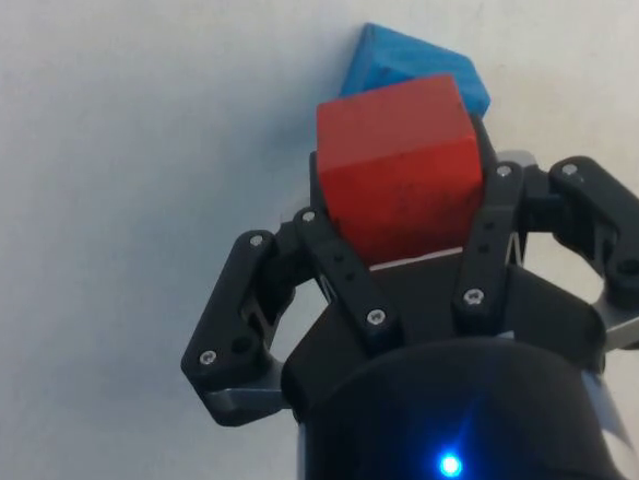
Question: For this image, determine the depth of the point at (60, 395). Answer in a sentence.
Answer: The point at (60, 395) is at a depth of 42.7 centimetres.

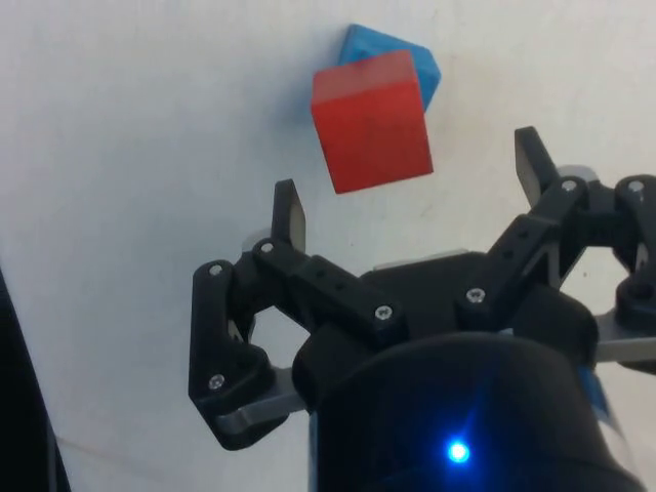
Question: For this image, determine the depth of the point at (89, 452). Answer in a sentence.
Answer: The point at (89, 452) is at a depth of 56.9 centimetres.

